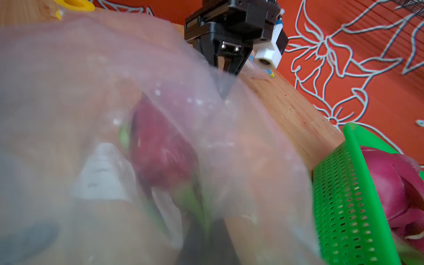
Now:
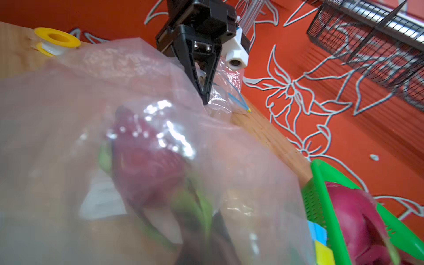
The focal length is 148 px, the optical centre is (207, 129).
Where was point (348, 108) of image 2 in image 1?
[395, 65]
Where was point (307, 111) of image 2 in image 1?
[341, 73]
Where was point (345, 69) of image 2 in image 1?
[400, 14]
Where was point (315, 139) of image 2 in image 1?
[347, 105]
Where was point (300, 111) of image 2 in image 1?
[332, 73]
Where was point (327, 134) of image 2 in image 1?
[363, 99]
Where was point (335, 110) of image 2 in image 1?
[377, 69]
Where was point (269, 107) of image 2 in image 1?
[294, 72]
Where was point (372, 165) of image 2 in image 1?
[417, 131]
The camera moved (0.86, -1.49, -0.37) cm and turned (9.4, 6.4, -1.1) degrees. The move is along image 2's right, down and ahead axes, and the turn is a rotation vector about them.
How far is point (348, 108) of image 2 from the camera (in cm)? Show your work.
Same point in image 1: (395, 65)
Lens distortion: small, but non-square pixels can throw off triangulation
Estimated depth: about 47.8 cm
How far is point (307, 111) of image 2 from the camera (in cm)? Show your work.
Same point in image 1: (341, 73)
Lens distortion: small
Corrected for the turn = (341, 73) rotated by (-9.4, -6.4, 1.1) degrees = (310, 105)
Parallax in y = 105 - 111 = -6 px, too small to triangulate
Estimated depth: about 54.9 cm
